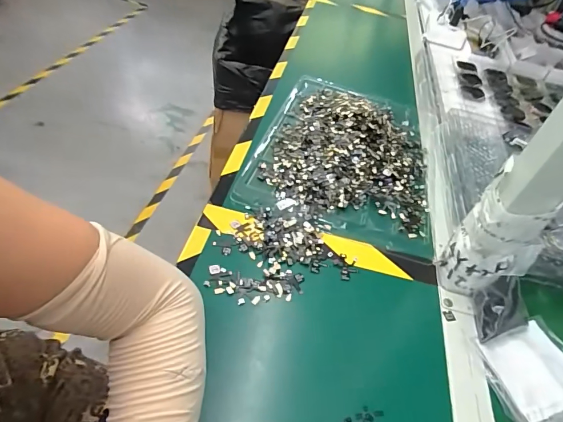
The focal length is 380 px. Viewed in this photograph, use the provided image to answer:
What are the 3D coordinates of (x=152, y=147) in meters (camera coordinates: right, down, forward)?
(-0.605, -0.298, 1.764)

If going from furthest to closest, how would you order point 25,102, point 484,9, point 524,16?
point 25,102 > point 524,16 > point 484,9

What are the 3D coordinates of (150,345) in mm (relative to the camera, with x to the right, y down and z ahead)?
(-100, 102, 293)

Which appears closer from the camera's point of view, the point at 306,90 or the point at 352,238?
the point at 352,238

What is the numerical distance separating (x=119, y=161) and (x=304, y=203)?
1487mm

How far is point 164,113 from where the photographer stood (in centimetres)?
195.2

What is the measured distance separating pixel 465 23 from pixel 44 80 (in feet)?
6.70

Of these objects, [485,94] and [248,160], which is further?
[485,94]

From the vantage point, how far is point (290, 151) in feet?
1.89

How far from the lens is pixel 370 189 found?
0.55 meters

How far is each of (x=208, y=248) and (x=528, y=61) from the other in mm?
945

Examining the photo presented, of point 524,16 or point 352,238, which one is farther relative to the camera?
point 524,16

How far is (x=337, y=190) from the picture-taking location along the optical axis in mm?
528

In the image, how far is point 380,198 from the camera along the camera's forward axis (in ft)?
1.76

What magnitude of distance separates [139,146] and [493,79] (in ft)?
4.84

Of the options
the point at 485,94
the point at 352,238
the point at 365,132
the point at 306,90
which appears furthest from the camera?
the point at 485,94

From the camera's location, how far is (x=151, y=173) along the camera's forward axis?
170.5 cm

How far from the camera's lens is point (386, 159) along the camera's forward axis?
0.59m

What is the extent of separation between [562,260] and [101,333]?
52.3 centimetres

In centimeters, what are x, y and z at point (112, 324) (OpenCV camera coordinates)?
(-12.8, 8.5, 29.0)

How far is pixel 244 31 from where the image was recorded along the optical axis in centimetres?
148.0

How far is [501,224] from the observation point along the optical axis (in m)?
0.36

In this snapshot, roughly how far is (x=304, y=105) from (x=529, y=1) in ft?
3.82
